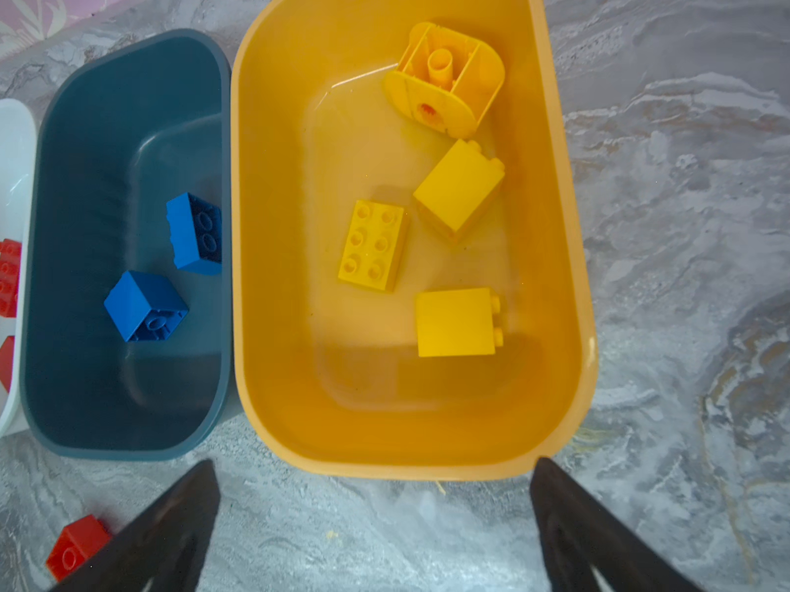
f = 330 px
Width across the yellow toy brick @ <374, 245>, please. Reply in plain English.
A grasp on the yellow toy brick @ <374, 245> requires a jaw opening of about 35 millimetres.

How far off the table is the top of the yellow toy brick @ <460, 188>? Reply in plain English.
Measured up from the table, the highest point of the yellow toy brick @ <460, 188> is at 35 millimetres.

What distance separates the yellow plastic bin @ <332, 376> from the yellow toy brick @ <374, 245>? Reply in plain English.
From the yellow plastic bin @ <332, 376> to the yellow toy brick @ <374, 245> it is 85 millimetres.

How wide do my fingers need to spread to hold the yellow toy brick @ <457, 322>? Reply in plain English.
The yellow toy brick @ <457, 322> measures 38 millimetres across.

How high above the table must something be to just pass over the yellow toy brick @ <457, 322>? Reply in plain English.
Measured up from the table, the highest point of the yellow toy brick @ <457, 322> is at 35 millimetres.

